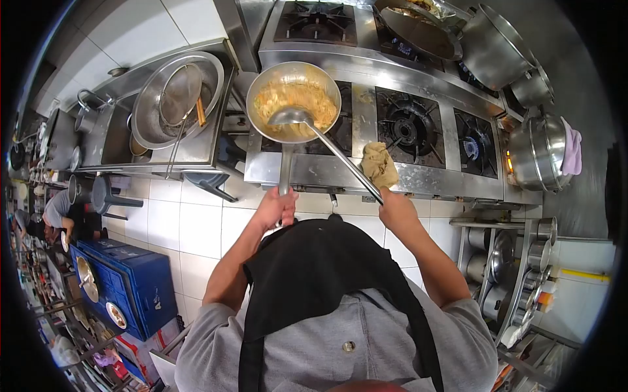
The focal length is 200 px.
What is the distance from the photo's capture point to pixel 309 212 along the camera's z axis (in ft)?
4.71

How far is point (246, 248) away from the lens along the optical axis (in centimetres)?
42.3

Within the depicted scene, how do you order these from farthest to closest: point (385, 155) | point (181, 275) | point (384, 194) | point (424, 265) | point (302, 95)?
point (181, 275), point (385, 155), point (302, 95), point (384, 194), point (424, 265)

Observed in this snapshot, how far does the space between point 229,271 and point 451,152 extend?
2.861 feet

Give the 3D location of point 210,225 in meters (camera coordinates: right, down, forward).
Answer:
(-0.790, 0.243, 1.365)

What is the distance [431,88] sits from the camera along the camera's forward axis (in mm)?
695

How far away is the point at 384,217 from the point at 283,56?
0.76 meters

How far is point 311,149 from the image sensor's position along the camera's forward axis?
0.65 m

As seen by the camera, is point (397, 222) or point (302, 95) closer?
point (397, 222)

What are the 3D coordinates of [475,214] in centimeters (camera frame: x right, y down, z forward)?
(148.5, 19.2, 141.0)

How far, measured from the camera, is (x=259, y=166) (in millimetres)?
647

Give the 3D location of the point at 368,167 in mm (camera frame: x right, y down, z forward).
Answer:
(172, -82, 627)

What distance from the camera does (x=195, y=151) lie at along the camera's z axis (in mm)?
565

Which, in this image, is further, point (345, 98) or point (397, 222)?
point (345, 98)

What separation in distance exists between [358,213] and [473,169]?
937 millimetres

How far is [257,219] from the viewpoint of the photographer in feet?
1.49

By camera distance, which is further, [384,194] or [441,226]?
[441,226]

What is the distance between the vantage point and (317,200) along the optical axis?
1.41m

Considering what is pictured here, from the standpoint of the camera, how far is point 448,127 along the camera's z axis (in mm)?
691

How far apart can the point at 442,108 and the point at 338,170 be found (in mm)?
568

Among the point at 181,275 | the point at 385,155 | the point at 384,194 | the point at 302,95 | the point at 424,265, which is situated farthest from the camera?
the point at 181,275

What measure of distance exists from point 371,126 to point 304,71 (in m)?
0.31

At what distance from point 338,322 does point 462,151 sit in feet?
2.82
